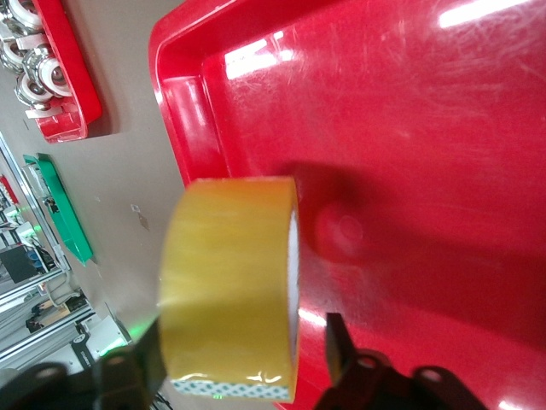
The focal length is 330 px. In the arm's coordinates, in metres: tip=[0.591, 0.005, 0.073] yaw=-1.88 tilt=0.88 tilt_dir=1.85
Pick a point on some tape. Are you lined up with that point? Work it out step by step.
Tape: at (228, 322)
Going straight down, the gripper lands at: (253, 326)
Error right in the image ≈ 0.009 m (measured parallel to the ground, though from here the point appears left of the landing spot)
Error up in the image ≈ 0.030 m
Image right, in the arm's axes = (cos(yaw), sin(yaw)) = (cos(-1.88), sin(-1.88)) = (-0.304, -0.953)
Image up, in the arm's axes = (-sin(yaw), cos(yaw)) = (0.953, -0.304)
Move = error right × image right + error up × image up = 0.009 × (-0.304, -0.953) + 0.030 × (0.953, -0.304) = (0.026, -0.018) m
New position = tip + move = (0.591, 0.005) + (0.026, -0.018) = (0.617, -0.013) m
Length of the move = √(0.026² + (-0.018)²) = 0.032 m
Lined up (within 0.02 m)? 0.032 ≥ 0.02, so no
